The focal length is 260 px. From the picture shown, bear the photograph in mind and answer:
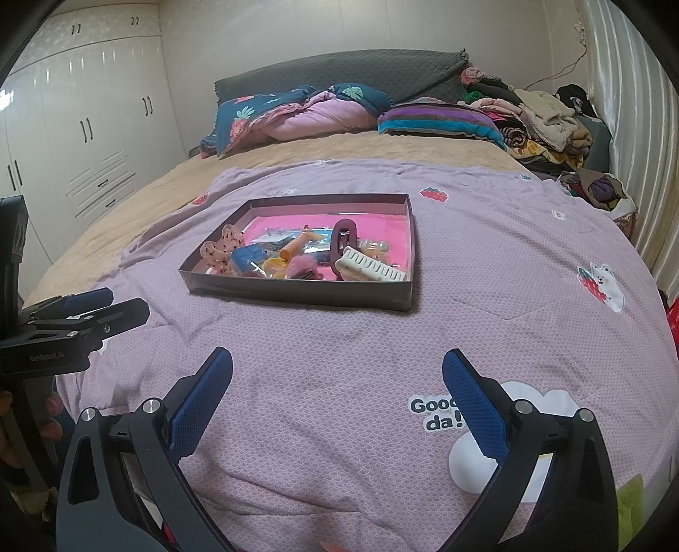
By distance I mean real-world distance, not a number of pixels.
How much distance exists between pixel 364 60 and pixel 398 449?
7.528ft

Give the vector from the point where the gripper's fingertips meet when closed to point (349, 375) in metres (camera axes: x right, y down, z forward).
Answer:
(0.010, 0.048, 0.088)

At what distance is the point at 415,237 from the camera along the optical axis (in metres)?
0.37

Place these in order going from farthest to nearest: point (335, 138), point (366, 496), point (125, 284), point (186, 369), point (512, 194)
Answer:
point (335, 138)
point (512, 194)
point (125, 284)
point (186, 369)
point (366, 496)

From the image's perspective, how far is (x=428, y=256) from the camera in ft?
1.09

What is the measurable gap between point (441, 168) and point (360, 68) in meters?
1.64

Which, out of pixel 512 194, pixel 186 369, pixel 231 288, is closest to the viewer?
pixel 186 369

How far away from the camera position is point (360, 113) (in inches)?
45.90

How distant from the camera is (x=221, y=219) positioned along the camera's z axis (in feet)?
1.62

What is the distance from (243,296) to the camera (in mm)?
309

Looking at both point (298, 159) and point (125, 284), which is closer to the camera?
point (125, 284)

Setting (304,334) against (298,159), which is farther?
(298,159)

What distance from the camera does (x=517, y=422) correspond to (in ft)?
0.18

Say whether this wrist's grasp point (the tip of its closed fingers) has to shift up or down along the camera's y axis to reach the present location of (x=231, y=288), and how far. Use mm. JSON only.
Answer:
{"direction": "up", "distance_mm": 25}

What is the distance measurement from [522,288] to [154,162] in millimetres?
2971

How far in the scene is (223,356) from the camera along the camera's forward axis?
101 mm

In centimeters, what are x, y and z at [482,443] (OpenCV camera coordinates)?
(5.0, 5.6, 6.6)

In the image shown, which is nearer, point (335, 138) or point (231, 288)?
point (231, 288)

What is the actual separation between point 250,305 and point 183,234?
0.31 metres

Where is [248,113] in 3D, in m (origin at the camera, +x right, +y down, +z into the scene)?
(-0.478, -0.892, 1.139)

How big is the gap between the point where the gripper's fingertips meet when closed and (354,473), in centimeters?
10.7

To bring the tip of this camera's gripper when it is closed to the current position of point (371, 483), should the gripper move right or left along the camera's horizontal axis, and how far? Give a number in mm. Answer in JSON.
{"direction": "right", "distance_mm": 23}

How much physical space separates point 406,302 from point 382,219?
7.94 inches

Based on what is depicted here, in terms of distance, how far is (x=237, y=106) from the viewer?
1.17 metres

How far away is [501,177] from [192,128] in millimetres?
2945

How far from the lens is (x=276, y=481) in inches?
5.83

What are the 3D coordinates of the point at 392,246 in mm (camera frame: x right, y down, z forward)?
(78, -46, 360)
